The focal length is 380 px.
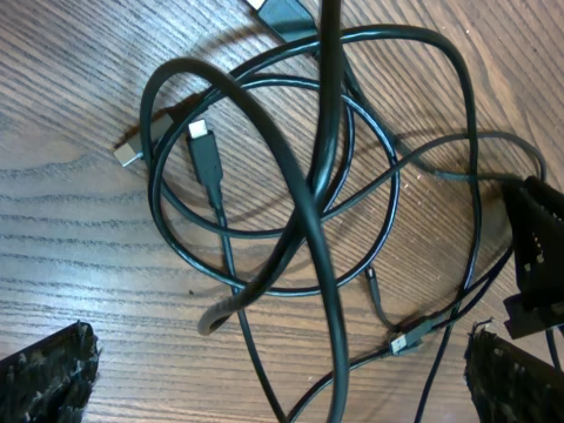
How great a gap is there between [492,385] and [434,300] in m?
0.241

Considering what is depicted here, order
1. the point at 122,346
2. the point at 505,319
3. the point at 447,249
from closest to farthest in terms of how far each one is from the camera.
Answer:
the point at 122,346
the point at 447,249
the point at 505,319

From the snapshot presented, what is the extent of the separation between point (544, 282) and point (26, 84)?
0.307 meters

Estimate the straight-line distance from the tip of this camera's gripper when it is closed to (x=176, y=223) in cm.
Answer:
10.8

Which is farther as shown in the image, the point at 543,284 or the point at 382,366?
the point at 382,366

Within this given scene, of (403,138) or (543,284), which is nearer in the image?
(403,138)

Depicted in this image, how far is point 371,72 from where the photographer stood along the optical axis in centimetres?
20.0

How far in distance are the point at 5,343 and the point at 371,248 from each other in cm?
20.3

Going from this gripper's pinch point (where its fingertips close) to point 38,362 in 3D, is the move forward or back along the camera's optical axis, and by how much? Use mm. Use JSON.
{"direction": "back", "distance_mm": 22}

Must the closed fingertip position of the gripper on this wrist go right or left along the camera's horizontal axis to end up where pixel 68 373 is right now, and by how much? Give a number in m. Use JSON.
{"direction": "left", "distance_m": 0.047}

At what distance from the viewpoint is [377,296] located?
27.0 centimetres

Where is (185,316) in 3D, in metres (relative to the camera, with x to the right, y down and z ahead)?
(-0.053, 0.058, 0.210)

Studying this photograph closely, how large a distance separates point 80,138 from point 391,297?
0.228m

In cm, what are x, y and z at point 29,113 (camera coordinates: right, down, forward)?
(-9.4, -3.7, 14.3)

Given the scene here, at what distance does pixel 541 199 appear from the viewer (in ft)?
0.856

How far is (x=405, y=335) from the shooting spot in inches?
11.99

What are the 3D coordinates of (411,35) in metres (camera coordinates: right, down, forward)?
(0.068, -0.092, 0.198)

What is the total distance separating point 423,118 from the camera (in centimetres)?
22.7

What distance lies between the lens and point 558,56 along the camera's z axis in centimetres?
25.9

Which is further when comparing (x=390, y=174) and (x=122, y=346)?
(x=390, y=174)

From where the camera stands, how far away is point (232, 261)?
20.7cm

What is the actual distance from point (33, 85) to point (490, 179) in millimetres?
281

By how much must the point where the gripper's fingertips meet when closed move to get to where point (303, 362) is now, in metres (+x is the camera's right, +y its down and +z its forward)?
(0.015, 0.073, 0.173)

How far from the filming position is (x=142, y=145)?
0.162 m

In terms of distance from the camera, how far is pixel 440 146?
243 millimetres

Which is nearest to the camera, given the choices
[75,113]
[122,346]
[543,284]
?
[75,113]

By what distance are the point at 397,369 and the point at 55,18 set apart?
333 mm
